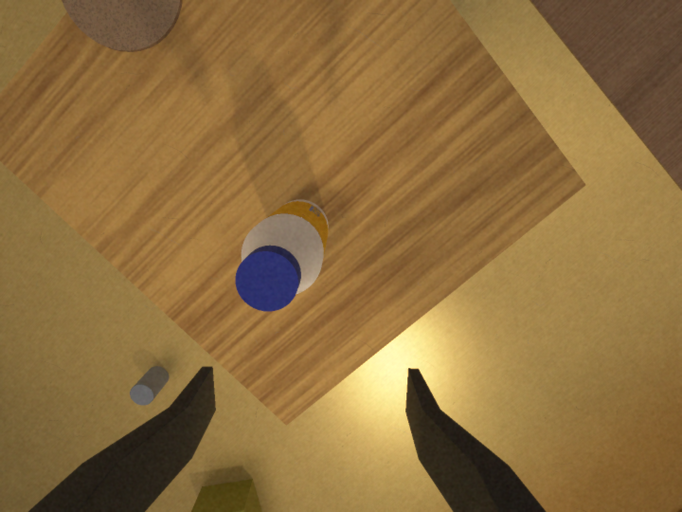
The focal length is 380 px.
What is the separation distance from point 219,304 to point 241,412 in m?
0.113

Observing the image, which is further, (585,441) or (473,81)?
(585,441)

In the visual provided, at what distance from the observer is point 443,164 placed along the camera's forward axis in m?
0.315

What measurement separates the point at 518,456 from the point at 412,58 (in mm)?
387

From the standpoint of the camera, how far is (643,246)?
33.1cm

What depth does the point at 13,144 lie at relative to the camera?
312 millimetres

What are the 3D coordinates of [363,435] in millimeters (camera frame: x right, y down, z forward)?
(22, 179, 379)

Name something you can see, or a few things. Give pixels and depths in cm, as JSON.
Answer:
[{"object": "bottle", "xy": [277, 265], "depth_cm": 17.9}, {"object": "cylinder", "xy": [149, 386], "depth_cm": 33.3}]

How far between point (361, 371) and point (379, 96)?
24.4cm

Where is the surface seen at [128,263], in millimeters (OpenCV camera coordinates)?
(-188, 6, 336)

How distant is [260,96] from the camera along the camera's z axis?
30.2 centimetres

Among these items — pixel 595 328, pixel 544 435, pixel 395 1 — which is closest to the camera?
pixel 395 1

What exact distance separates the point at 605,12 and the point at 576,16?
0.071 m

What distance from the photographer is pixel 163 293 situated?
1.125ft

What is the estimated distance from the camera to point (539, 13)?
0.288 m

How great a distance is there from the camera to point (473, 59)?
29.5 centimetres

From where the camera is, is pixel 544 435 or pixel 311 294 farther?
pixel 544 435

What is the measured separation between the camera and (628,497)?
0.396 metres
